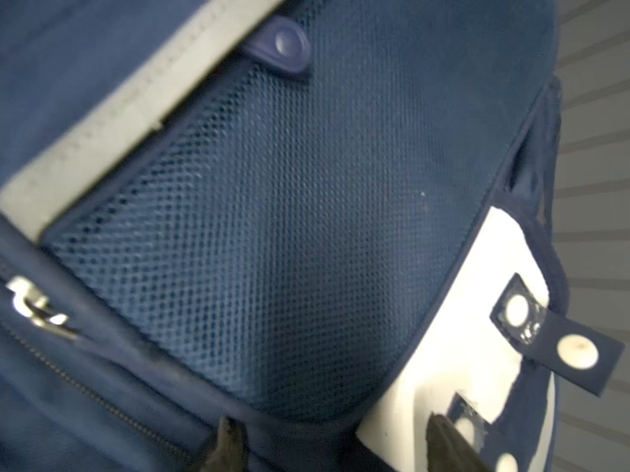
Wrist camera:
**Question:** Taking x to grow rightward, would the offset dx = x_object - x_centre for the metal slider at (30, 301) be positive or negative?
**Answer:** negative

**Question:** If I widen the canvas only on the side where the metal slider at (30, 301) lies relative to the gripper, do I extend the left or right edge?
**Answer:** left

